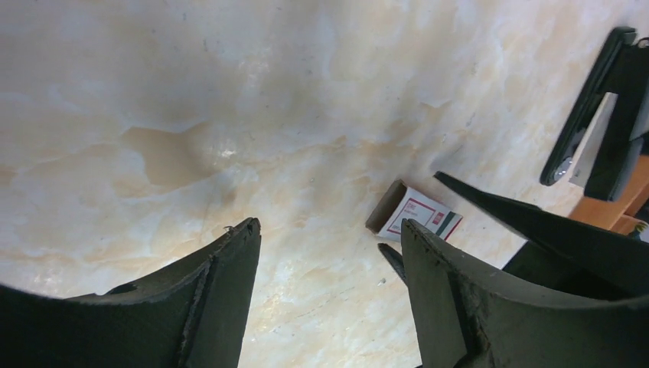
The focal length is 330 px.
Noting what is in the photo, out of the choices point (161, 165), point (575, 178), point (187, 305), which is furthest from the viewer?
point (575, 178)

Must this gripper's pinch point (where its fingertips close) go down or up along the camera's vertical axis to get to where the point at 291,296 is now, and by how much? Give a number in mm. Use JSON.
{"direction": "down", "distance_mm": 55}

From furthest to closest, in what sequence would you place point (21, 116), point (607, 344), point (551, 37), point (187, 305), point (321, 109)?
point (551, 37) → point (321, 109) → point (21, 116) → point (187, 305) → point (607, 344)

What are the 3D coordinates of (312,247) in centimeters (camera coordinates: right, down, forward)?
(-1.1, 3.9, 20.6)

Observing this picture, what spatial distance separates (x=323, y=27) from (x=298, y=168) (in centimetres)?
6.7

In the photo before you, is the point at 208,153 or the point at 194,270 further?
the point at 208,153

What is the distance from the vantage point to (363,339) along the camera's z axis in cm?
31.5

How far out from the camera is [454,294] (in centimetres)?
8.5

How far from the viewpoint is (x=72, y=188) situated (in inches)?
4.65

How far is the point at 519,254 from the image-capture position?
0.732 ft

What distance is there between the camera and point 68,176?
11.6 centimetres

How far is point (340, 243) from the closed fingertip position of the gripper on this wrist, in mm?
74

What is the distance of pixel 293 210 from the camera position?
183mm

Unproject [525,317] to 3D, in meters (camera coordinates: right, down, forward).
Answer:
(0.032, 0.022, 0.054)

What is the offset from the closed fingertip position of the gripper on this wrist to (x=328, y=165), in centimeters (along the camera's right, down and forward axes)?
(-0.1, -2.9, 3.0)

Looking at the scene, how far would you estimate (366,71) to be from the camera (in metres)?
0.163

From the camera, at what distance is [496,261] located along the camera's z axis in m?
0.410

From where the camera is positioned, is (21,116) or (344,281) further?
(344,281)

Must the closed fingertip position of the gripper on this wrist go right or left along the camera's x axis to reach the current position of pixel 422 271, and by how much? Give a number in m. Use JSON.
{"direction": "right", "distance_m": 0.032}

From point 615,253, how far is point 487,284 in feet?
0.373

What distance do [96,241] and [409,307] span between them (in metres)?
0.291

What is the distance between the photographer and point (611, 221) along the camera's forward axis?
0.454 meters

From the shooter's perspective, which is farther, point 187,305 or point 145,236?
point 145,236

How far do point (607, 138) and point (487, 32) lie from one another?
0.640 ft

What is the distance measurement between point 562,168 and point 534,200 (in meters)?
0.048

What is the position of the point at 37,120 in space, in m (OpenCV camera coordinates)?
(-0.093, -0.020, 0.104)
